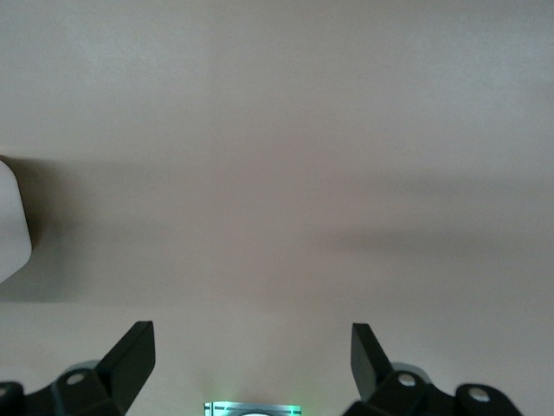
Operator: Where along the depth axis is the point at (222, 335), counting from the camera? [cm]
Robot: 60.8 cm.
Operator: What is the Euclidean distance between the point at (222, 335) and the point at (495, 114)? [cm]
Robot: 57.0 cm.
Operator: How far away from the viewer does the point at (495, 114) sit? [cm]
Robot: 48.4 cm.
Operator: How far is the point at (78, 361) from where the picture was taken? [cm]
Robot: 63.4 cm.
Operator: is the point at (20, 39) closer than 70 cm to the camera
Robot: Yes.
